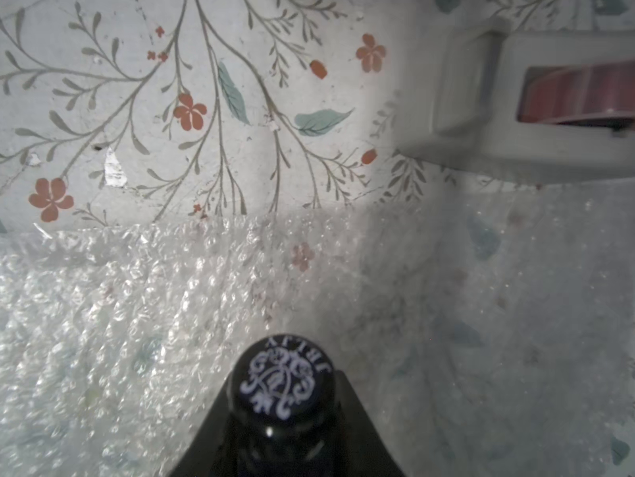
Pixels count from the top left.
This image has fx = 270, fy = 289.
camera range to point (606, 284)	8.6 in
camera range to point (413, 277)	6.8 in
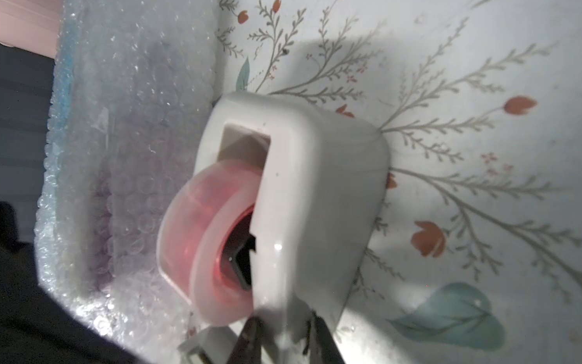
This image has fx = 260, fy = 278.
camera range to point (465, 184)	3.4 in
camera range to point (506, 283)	3.1 in
